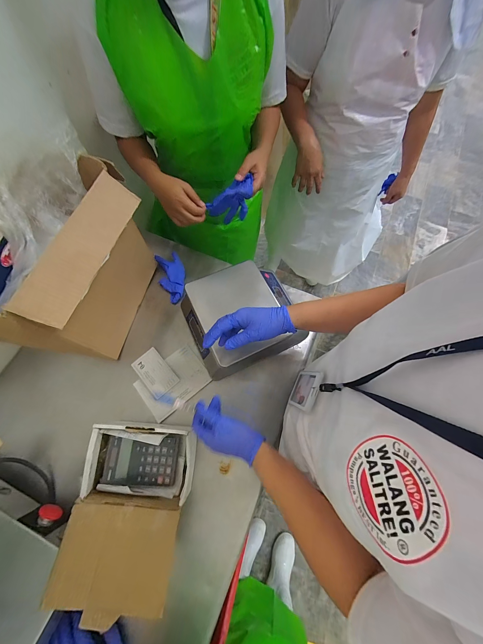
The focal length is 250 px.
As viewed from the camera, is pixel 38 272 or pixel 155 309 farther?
pixel 155 309

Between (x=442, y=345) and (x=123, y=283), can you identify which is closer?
(x=442, y=345)

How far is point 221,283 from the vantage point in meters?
0.598

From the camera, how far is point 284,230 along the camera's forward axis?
3.431ft

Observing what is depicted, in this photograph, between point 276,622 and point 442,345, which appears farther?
point 276,622

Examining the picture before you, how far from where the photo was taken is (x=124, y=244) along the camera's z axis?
0.604m

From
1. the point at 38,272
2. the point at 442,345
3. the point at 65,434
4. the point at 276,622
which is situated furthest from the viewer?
the point at 276,622

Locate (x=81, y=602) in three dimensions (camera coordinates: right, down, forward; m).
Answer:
(-0.256, 0.449, 0.393)

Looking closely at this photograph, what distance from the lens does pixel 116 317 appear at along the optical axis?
0.645 metres

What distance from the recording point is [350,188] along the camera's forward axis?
2.736ft

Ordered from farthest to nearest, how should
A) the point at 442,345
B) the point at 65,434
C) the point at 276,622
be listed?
the point at 276,622
the point at 65,434
the point at 442,345

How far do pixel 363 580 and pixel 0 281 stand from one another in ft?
2.215

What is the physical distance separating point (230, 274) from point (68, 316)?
13.58 inches

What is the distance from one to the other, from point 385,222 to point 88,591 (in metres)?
2.061

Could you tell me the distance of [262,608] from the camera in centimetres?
79.7

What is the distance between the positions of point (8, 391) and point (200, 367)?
1.483ft

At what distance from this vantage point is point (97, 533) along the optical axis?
1.435 feet

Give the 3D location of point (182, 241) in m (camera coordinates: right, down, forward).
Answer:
(-0.237, -0.319, 0.980)

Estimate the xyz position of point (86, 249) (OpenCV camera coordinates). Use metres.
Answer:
(-0.259, -0.121, 0.412)

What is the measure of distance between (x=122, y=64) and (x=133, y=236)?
31.1cm

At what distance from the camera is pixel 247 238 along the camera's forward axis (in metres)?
0.954

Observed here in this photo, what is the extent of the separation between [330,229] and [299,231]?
127 millimetres

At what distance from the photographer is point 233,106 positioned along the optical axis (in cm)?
52.3
